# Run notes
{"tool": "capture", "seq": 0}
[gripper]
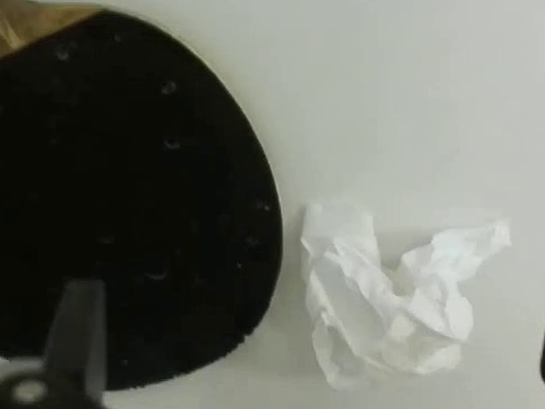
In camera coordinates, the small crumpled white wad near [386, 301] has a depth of two hundred eighty-three millimetres.
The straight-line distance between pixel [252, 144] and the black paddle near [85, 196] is sixty-six millimetres.
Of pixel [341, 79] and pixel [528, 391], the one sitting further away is pixel [528, 391].
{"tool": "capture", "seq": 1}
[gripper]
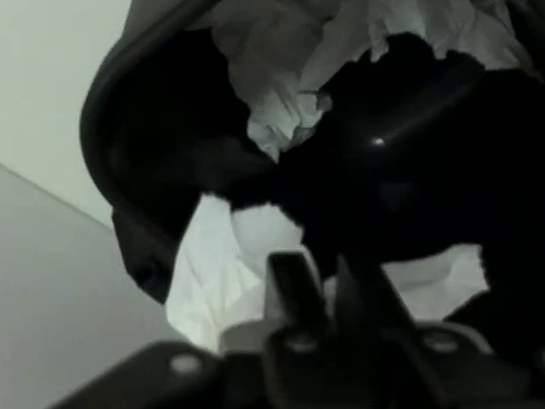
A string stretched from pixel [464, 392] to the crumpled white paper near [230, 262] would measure seventy-eight millimetres.
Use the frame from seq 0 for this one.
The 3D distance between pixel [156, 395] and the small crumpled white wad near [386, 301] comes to one hundred twenty-three millimetres.
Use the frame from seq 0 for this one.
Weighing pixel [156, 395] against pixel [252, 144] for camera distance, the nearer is pixel [252, 144].
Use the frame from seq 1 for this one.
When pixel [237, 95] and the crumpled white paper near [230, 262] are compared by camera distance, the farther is pixel [237, 95].
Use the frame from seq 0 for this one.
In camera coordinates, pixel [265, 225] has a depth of three hundred eight millimetres.
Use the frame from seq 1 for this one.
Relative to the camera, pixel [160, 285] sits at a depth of two hundred seventy millimetres.
